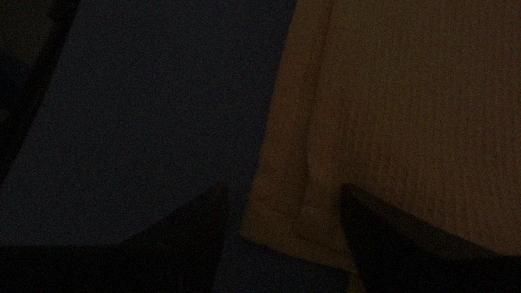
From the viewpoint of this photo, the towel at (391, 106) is 11.2 centimetres away.
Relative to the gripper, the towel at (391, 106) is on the right.
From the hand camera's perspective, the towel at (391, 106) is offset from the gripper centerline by 3.3 centimetres up.
